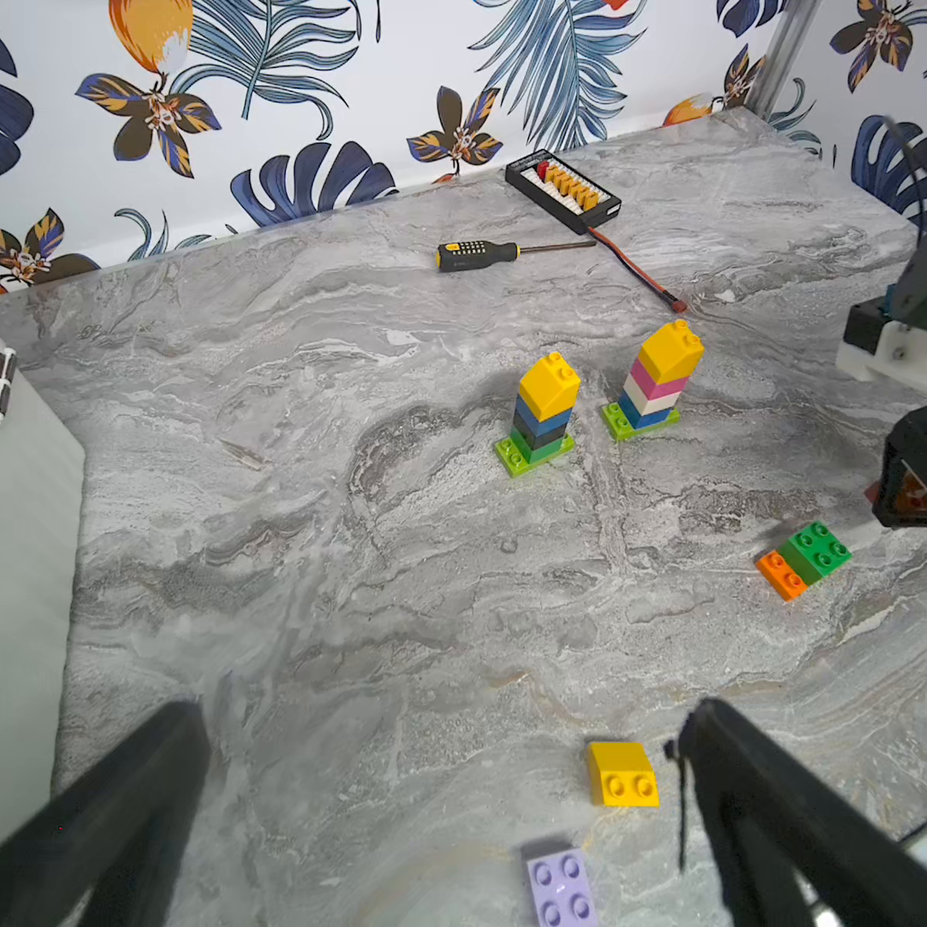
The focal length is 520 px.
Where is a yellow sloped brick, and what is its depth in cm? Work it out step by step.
Location: (621, 772)
Edge pixels: (589, 774), (655, 774)
Apparent span = 655 − 589 = 66 px
True span ≈ 3.8 cm
Depth = focal length × true span / apparent span = 520 × 3.8 / 66 = 29.9 cm
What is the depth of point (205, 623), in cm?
38.0
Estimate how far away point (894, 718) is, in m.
0.345
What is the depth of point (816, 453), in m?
0.457
